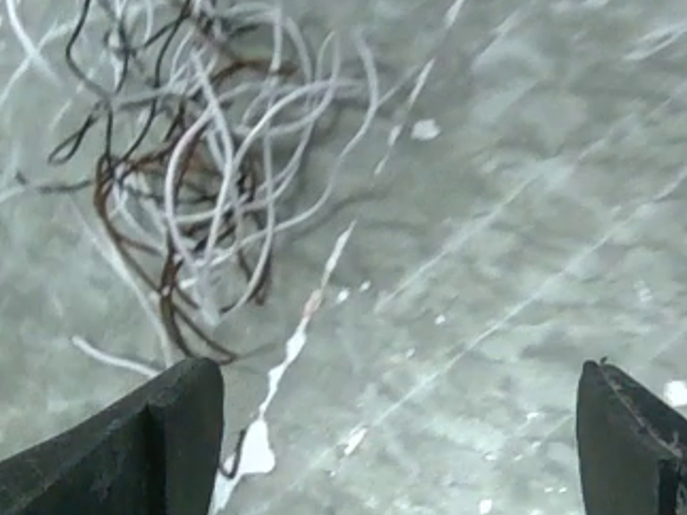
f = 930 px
Is the point at (98,488) in front of the point at (451,452), as seen from the camera? Return a boolean.
true
What distance is the point at (513,135) from the camera at? Round it.
0.28m
What's the camera's distance to the point at (500,56)? Round it.
0.28m
Depth estimate for the point at (103,420), please. Round it.
0.12m
From this vantage point, how far off is the point at (56,313)? Round it.
0.37m
